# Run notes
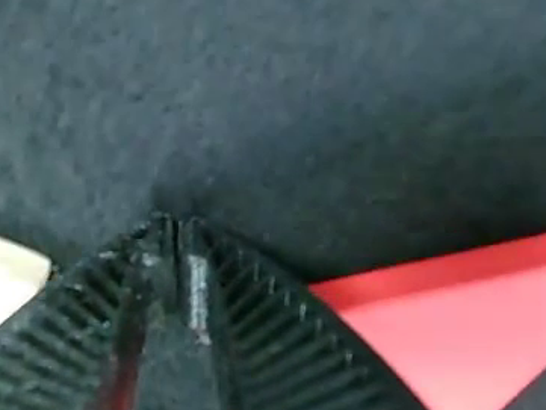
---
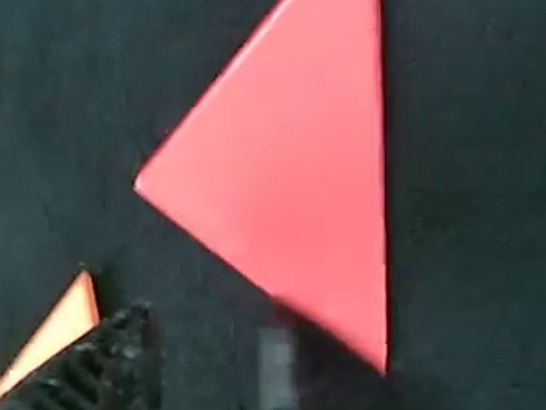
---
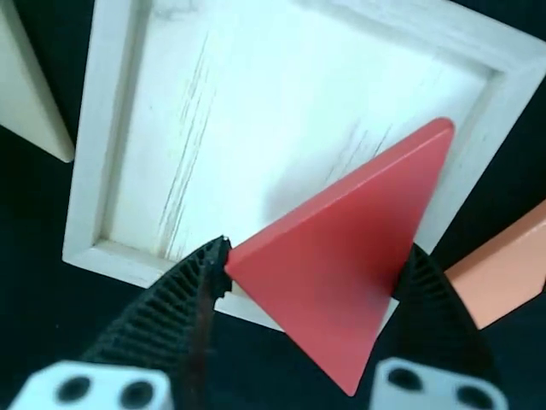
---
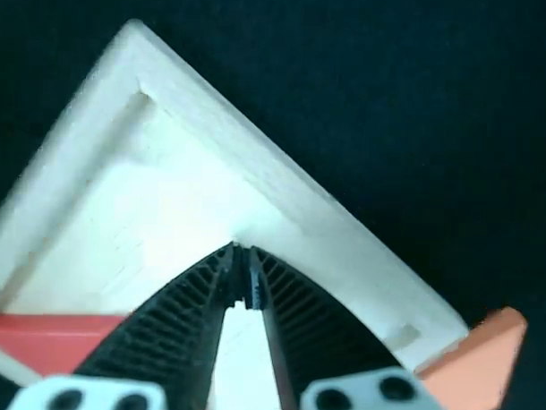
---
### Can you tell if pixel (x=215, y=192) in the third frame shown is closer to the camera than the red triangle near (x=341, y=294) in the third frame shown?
no

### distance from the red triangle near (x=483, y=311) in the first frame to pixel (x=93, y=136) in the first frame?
That's roughly 2.6 in.

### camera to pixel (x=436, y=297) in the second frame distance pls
Close to 6.5 in.

